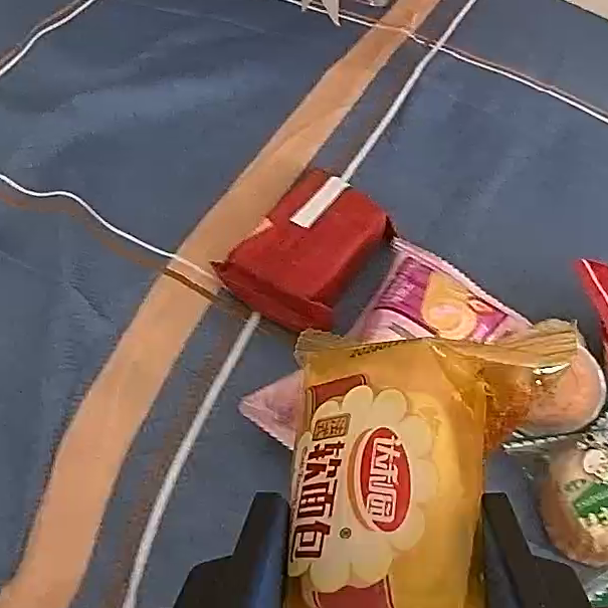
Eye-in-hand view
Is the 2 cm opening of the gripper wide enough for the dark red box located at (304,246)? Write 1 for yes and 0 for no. 0
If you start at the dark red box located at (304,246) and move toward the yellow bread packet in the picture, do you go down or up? Down
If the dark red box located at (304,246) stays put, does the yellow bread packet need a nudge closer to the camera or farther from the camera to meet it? Farther
